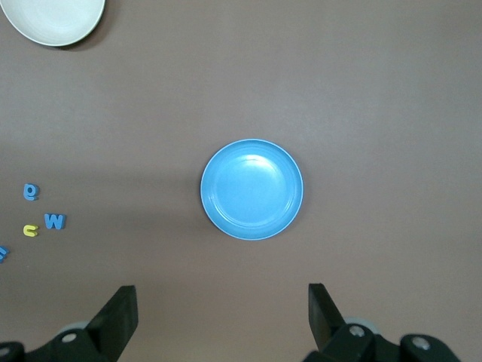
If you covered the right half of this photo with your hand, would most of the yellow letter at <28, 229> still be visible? yes
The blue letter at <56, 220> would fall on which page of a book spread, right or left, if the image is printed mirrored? right
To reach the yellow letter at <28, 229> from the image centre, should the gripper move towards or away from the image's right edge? away from
